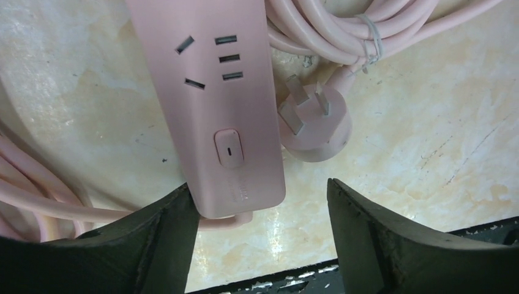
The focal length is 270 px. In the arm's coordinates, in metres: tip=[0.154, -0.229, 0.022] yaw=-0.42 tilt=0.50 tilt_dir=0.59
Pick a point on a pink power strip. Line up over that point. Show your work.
Pink power strip: at (202, 36)
Spot straight below the gripper: (263, 181)
Gap right in the picture ≈ -0.028 m
Gap up in the picture ≈ 0.077 m
Picture right, in the arm's axes = (cos(yaw), sin(yaw)) = (cos(-0.42), sin(-0.42)) = (0.913, -0.408)
Picture up, in the arm's axes = (-sin(yaw), cos(yaw)) = (0.408, 0.913)
Move = gap right · picture right + gap up · picture up = -0.028 · (0.913, -0.408) + 0.077 · (0.408, 0.913) = (0.006, 0.082) m
New position = tip + move = (0.154, -0.229) + (0.006, 0.082) = (0.160, -0.147) m
Distance to move = √(0.006² + 0.082²) = 0.082 m
Lined up before the move (within 0.02 m)? 0.082 ≥ 0.02, so no
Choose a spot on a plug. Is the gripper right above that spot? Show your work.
Plug: at (312, 111)
Spot straight below the gripper: (263, 181)
Gap right in the picture ≈ 0.019 m
Gap up in the picture ≈ 0.044 m
Picture right, in the arm's axes = (cos(yaw), sin(yaw)) = (cos(-0.42), sin(-0.42)) = (0.913, -0.408)
Picture up, in the arm's axes = (-sin(yaw), cos(yaw)) = (0.408, 0.913)
Move = gap right · picture right + gap up · picture up = 0.019 · (0.913, -0.408) + 0.044 · (0.408, 0.913) = (0.035, 0.032) m
New position = tip + move = (0.154, -0.229) + (0.035, 0.032) = (0.189, -0.197) m
Distance to move = √(0.035² + 0.032²) = 0.047 m
Lined up (within 0.02 m)? 0.047 ≥ 0.02, so no
